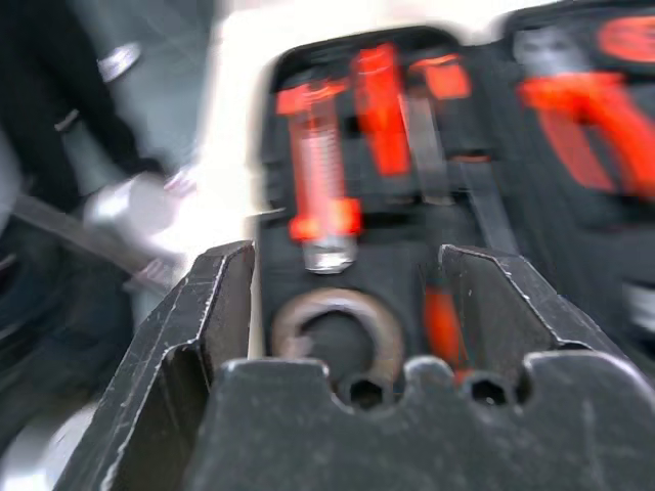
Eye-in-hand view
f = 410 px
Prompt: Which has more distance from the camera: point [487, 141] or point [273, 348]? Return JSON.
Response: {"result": "point [487, 141]"}

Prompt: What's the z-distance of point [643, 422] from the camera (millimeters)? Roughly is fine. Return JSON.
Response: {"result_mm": 48}

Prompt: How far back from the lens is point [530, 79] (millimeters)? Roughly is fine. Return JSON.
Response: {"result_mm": 230}

